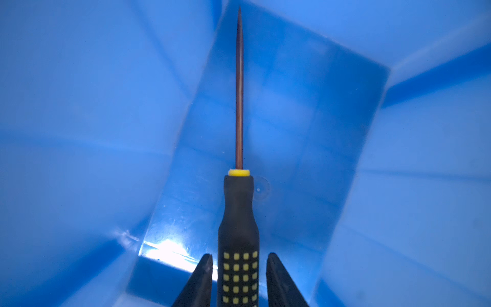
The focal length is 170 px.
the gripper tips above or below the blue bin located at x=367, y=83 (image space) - Below
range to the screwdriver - 3 inches
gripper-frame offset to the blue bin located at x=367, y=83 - Right 3 inches, up 3 inches, forward 3 inches
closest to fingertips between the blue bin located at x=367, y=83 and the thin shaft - The thin shaft
